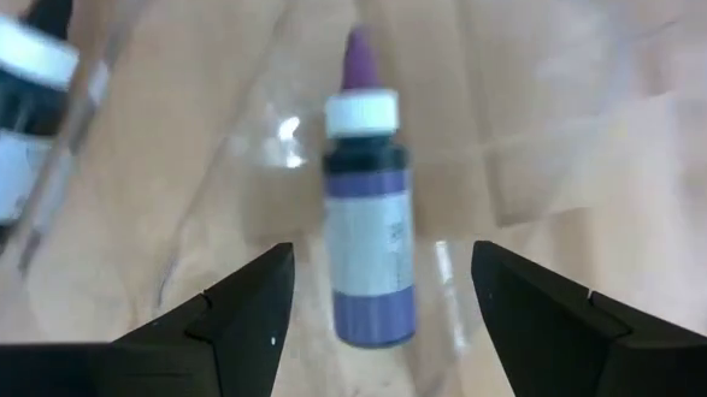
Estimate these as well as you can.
Operator: Let me know the depth of the spot at (x=267, y=42).
A. 9.8cm B. 5.5cm C. 17.4cm
Robot: C
Operator: Compute the depth of the spot at (x=622, y=48) in camera coordinates.
A. 8.7cm B. 4.3cm C. 17.8cm
Robot: C
Operator: I'd like the distance from the camera to the spot at (x=302, y=27).
A. 12.0cm B. 17.6cm
Robot: B
Operator: Could you estimate how far the spot at (x=555, y=153) is from the camera?
A. 18.4cm B. 42.0cm C. 27.8cm
Robot: A
Operator: Camera-to-spot at (x=248, y=17) range?
A. 17.2cm B. 29.0cm
Robot: A
